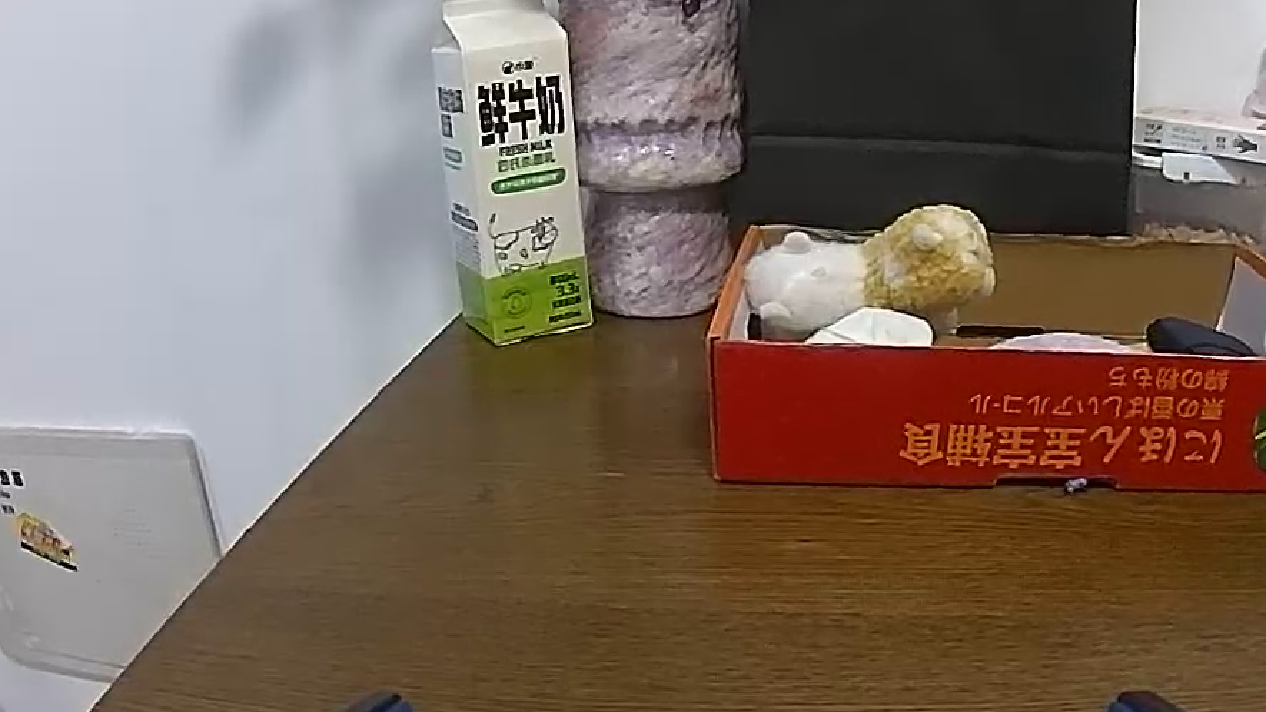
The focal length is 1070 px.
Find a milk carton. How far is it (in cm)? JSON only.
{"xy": [509, 172], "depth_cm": 66.0}
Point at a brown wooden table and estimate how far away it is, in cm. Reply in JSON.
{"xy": [766, 629], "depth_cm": 40.2}
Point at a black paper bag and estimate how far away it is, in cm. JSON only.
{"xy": [943, 36], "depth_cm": 64.8}
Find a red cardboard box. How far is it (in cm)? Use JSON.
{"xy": [1036, 435], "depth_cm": 48.3}
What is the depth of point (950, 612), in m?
0.408
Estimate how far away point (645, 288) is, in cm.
73.6
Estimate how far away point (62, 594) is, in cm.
106.1
